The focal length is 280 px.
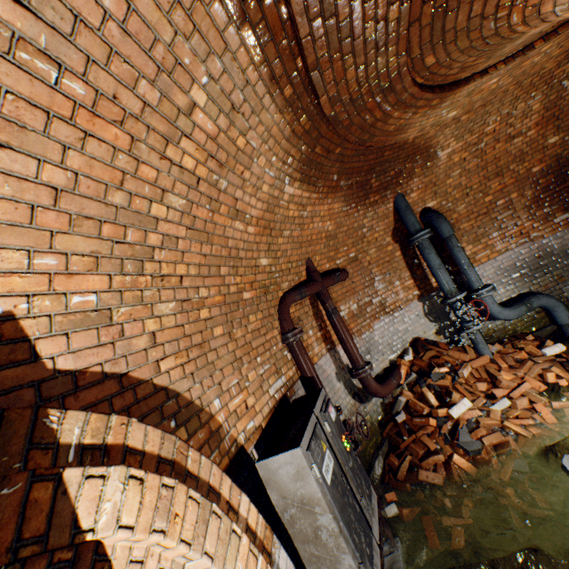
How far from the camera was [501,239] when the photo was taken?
5.88m

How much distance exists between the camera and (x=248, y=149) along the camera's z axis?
2463 mm

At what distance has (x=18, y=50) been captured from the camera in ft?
3.23

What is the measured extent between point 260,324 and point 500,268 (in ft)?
17.9

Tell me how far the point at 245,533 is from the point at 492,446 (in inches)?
146

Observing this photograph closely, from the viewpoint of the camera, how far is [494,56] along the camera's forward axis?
10.9ft

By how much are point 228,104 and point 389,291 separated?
4.84 metres

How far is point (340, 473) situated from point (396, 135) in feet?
13.6

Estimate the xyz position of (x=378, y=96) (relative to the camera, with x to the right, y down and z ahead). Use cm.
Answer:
(95, -190, 288)

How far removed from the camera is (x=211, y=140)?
203cm

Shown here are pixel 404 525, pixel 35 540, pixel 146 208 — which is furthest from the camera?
pixel 404 525

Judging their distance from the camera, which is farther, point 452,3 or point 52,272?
point 452,3

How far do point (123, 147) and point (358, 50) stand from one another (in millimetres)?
1915

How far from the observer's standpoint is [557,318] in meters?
5.35

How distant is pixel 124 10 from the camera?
1.20 m

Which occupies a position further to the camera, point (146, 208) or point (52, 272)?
point (146, 208)

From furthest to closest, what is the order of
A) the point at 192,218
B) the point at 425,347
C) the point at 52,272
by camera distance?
the point at 425,347 > the point at 192,218 > the point at 52,272

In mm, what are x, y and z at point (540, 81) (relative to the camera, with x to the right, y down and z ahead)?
(4071, -3236, 4531)

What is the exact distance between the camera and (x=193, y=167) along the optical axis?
1995mm

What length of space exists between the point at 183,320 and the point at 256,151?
162 centimetres

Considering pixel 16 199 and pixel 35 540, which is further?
pixel 16 199

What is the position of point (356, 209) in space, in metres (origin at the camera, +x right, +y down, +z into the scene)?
(1.28, -1.35, 5.10)

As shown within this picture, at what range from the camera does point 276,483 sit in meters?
2.17
